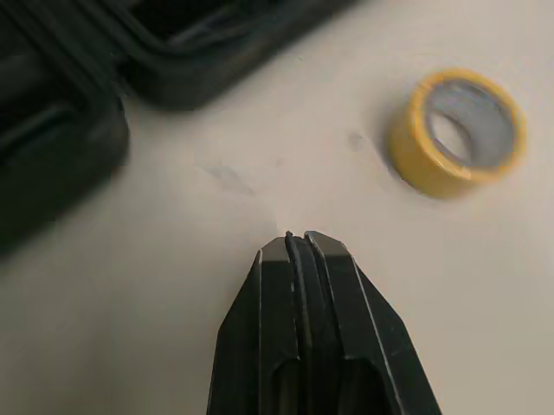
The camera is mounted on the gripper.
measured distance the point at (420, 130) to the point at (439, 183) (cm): 2
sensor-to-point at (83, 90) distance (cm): 10
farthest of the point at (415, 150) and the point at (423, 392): point at (415, 150)
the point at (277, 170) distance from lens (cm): 12
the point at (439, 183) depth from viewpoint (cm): 12
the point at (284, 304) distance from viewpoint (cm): 6
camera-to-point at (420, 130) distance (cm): 12
